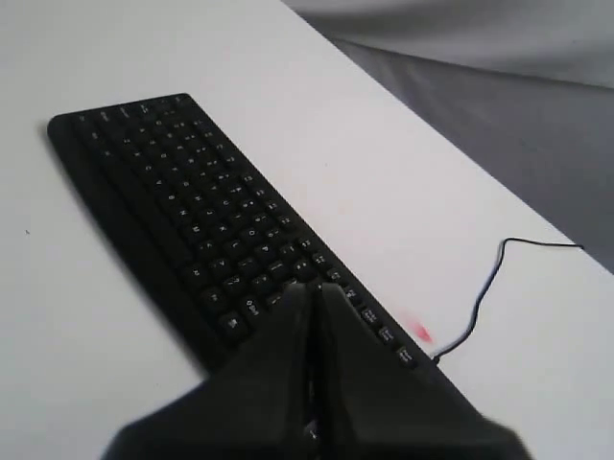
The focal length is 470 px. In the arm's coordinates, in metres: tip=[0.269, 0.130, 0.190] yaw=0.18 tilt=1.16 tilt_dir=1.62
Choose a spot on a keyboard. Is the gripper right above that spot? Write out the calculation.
Keyboard: at (183, 201)
Going straight down, the gripper lands: below the image
Offset right in the image ~ -0.047 m
Offset up in the image ~ 0.222 m
Image right, in the arm's axes = (cos(yaw), sin(yaw)) = (cos(0.18), sin(0.18)) = (0.984, 0.179)
Image up, in the arm's axes = (-sin(yaw), cos(yaw)) = (-0.179, 0.984)
Move = offset right * image right + offset up * image up = -0.047 * (0.984, 0.179) + 0.222 * (-0.179, 0.984) = (-0.086, 0.210) m
Target = tip + move = (0.269, 0.130) + (-0.086, 0.210) = (0.183, 0.340) m
Length of the move = sqrt((-0.086)**2 + 0.210**2) = 0.227 m
Lined up (within 0.02 m)? 0.227 >= 0.02, so no
